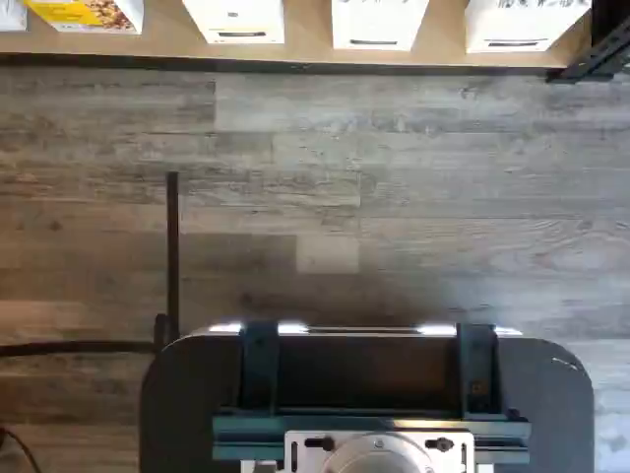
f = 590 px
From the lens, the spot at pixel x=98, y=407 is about 1006mm away.
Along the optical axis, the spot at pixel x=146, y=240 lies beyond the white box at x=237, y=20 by 168mm.
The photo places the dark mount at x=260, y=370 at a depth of 660mm.
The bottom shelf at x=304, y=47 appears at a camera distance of 931mm.
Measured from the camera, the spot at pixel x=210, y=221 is 1002mm away.
